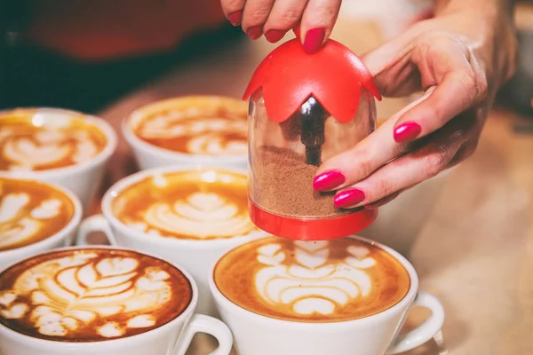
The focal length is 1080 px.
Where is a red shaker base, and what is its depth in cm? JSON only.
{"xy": [311, 224], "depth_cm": 52.7}
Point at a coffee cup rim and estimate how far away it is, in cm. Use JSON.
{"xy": [323, 325], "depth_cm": 51.7}
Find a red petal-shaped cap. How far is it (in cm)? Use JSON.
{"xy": [312, 81], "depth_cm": 51.0}
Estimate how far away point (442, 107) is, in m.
0.518
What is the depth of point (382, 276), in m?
0.577
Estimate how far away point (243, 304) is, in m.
0.544
